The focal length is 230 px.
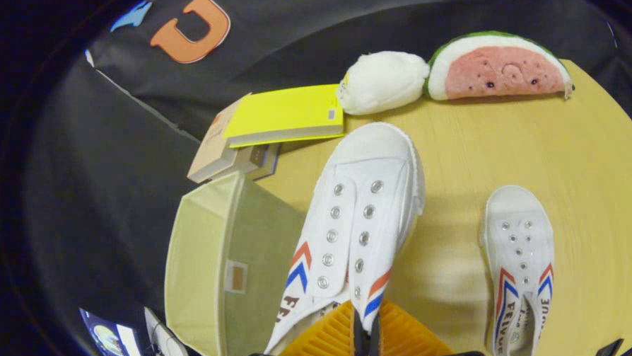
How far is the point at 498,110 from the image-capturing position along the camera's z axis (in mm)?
301

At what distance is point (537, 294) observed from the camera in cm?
10.9

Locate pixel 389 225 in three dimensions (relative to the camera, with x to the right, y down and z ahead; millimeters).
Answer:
(38, 28, 112)

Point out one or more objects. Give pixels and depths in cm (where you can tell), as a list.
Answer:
- watermelon-slice plush (498, 69): 24.4 cm
- yellow book (287, 115): 47.6 cm
- white canvas shoe (353, 224): 12.7 cm
- white plush (382, 82): 36.5 cm
- wooden table (600, 181)
- tan box (219, 152): 48.6 cm

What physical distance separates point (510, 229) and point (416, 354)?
20.3 cm

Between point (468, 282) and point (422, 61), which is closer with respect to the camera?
point (468, 282)

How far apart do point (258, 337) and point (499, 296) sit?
0.952 ft

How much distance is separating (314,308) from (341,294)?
0.02 m

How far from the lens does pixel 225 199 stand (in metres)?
0.37

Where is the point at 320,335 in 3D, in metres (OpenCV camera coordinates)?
(-0.003, 0.085, 0.085)

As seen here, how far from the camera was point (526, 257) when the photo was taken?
14.1 cm

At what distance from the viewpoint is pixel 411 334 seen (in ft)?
0.25

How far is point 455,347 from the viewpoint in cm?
15.0

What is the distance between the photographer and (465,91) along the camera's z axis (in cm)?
31.6

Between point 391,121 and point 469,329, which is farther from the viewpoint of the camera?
point 391,121

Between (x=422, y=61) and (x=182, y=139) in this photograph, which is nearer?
(x=422, y=61)

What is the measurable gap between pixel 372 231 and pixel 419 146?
294 millimetres

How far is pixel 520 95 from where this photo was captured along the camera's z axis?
0.927ft
